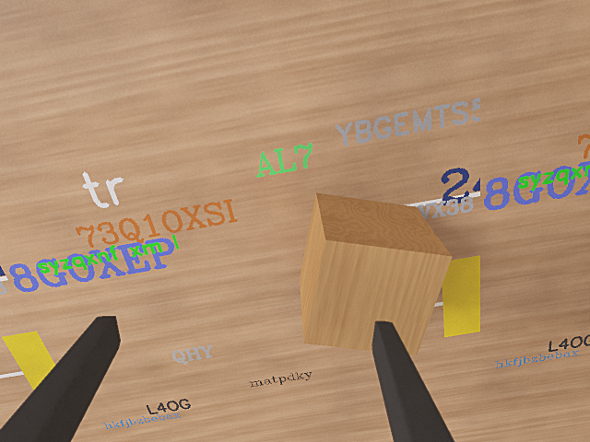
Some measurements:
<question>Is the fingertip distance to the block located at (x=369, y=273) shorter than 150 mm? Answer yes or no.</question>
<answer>Yes.</answer>
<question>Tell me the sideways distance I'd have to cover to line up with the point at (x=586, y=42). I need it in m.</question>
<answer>Right 0.152 m.</answer>
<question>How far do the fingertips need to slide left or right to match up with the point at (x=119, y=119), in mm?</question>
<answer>Left 74 mm.</answer>
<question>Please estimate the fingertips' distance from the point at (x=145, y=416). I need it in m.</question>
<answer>0.231 m.</answer>
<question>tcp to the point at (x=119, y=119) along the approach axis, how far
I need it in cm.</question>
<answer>12.3 cm.</answer>
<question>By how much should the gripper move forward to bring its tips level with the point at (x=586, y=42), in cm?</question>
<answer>12.9 cm.</answer>
